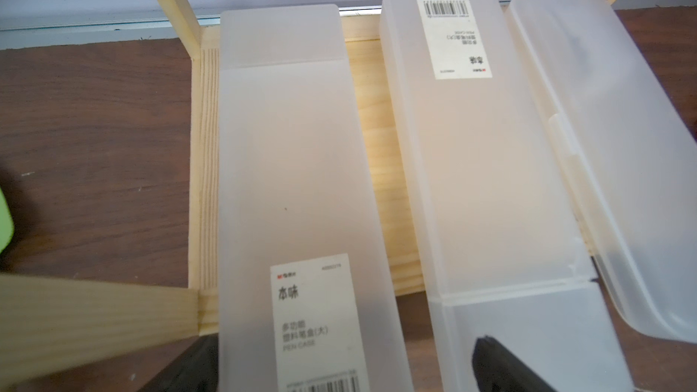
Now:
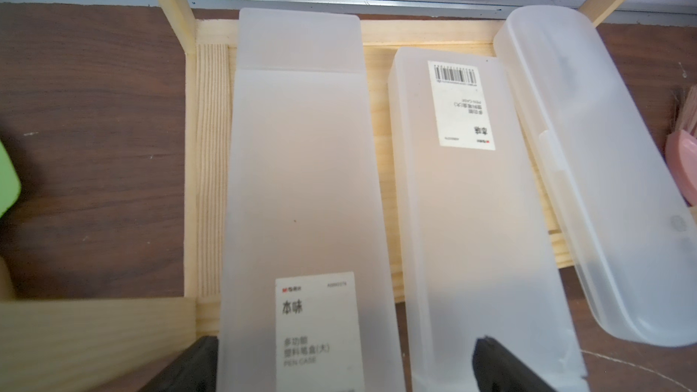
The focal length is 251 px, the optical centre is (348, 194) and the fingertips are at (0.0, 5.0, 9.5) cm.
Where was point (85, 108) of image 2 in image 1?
[78, 144]
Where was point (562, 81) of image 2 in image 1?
[574, 64]
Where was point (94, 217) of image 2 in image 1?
[84, 253]
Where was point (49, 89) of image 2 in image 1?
[45, 129]
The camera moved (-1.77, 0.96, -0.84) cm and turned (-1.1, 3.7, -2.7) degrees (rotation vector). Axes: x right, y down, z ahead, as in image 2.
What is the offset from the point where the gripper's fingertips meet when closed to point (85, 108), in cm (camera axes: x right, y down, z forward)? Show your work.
Match in image 1: (78, 144)
Lens distortion: small
With the camera's turn undone = (78, 144) rotated by (1.1, -3.7, 2.7) degrees = (42, 121)
Parallax in x = 42 - 85 = -43 px
Pixels from centre = 42 - 348 = -306 px
Depth = (focal length * move right - pixels from centre * move ahead) / parallax = (251 * (-1.77) - (-306) * (-0.84)) / (-43) = (-444.27 - 257.04) / (-43) = -701.31 / (-43) = 16.3 cm
Right of the camera ≈ -17.1 cm
Down from the camera ≈ -5.3 cm
Offset = (right, down, depth) - fingertips = (-17.1, -5.3, 16.3) - (0.0, 5.0, 9.5) = (-17.1, -10.3, 6.8) cm
If I closed now, would that point be between the fingertips? no
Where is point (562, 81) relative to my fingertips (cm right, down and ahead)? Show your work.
Match in image 1: (574, 64)
Lens distortion: small
With the camera's turn undone = (574, 64) rotated by (1.1, -3.7, 2.7) degrees = (554, 75)
Parallax in x = 554 - 562 = -8 px, too small to triangulate
Depth ≈ 17.1 cm
Right of the camera ≈ 14.5 cm
Down from the camera ≈ -7.2 cm
Offset = (right, down, depth) - fingertips = (14.5, -7.2, 17.1) - (0.0, 5.0, 9.5) = (14.5, -12.2, 7.6) cm
If I closed now, would that point be between the fingertips? no
